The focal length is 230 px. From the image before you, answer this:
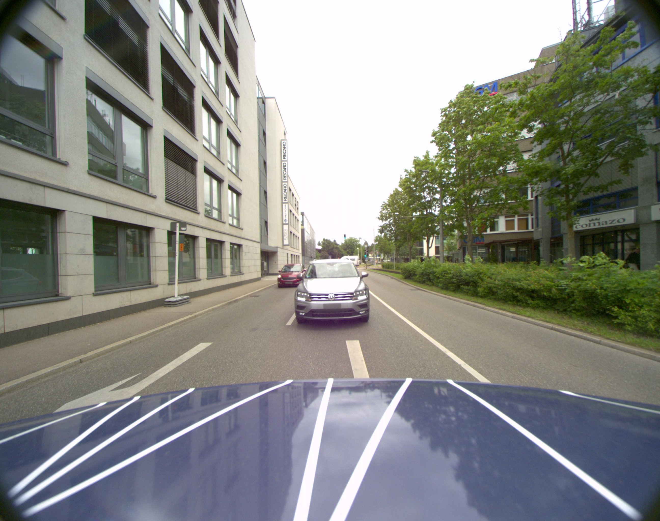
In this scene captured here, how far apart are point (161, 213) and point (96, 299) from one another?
3.65 metres

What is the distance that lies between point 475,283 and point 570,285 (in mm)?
3226

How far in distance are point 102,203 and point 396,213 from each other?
113 ft

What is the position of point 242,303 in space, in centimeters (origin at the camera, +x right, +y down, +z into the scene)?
(-389, 177, 1011)

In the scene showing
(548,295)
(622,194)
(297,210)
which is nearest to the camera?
(548,295)

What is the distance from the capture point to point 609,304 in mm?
4551

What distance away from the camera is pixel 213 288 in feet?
39.3

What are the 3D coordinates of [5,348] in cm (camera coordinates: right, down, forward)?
(-605, 159, 431)

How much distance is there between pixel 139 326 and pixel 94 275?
1798mm

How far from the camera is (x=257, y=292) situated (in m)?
13.1

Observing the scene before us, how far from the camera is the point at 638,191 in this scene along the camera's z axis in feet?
37.8

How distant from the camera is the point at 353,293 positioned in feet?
17.3

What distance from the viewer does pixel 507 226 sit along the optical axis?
25.8 metres

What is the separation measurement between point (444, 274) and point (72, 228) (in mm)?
12969

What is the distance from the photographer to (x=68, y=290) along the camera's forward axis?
538cm

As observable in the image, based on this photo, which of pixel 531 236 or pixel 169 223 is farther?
pixel 531 236

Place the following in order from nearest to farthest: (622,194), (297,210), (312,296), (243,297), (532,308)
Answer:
(312,296) < (532,308) < (243,297) < (622,194) < (297,210)

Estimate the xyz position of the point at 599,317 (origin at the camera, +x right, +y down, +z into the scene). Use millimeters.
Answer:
(5734, 1173, 4961)

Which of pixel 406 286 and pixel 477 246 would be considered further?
pixel 477 246

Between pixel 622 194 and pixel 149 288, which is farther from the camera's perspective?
pixel 622 194

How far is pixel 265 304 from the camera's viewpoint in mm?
9540

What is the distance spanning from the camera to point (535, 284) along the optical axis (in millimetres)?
6355

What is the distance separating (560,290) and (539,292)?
48 cm
